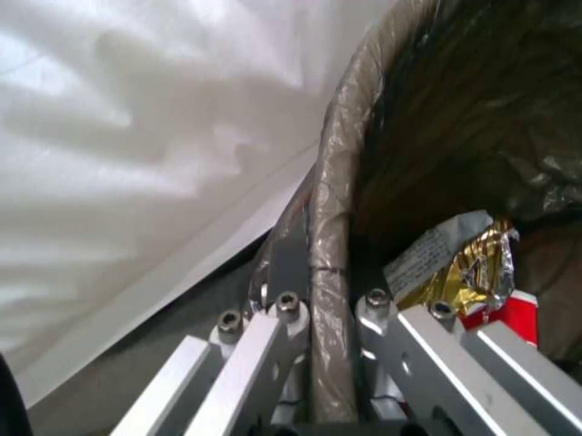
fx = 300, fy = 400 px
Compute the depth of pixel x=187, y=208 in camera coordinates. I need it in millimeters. 253 mm.
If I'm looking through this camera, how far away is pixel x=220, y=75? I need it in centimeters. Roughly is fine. 22 cm.
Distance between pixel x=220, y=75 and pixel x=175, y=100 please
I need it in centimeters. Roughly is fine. 3 cm.
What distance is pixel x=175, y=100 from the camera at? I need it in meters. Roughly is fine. 0.21 m.
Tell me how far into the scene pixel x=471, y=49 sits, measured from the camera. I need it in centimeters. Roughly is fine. 15 cm.
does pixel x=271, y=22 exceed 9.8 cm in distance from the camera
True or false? True.
